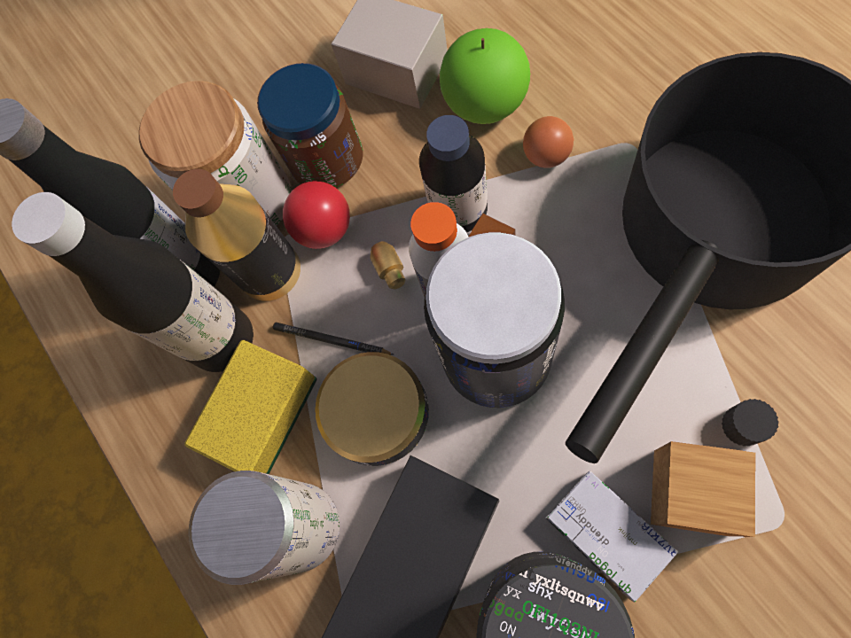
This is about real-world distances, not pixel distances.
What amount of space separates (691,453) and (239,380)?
1.094 ft

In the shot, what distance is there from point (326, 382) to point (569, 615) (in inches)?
9.71

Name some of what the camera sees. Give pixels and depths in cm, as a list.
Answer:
- sponge (251, 410): 50.0 cm

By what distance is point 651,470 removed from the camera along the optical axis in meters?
0.488

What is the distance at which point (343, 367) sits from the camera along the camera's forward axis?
1.657ft

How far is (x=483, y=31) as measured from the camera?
547 mm

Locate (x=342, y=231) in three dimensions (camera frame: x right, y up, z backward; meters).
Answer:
(-0.070, 0.074, -0.550)

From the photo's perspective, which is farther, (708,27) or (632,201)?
(708,27)

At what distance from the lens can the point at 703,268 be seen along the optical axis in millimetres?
432

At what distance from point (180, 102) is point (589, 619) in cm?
44.7

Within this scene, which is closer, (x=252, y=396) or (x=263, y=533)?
(x=263, y=533)

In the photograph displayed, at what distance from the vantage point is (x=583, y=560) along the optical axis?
18.69 inches

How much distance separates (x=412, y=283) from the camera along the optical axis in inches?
21.94

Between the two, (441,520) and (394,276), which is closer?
(441,520)

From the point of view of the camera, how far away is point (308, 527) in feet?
1.382

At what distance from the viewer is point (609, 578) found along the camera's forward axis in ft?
1.473

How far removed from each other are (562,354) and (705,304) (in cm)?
11.9

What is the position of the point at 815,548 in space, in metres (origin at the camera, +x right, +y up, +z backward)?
(0.275, -0.162, -0.460)
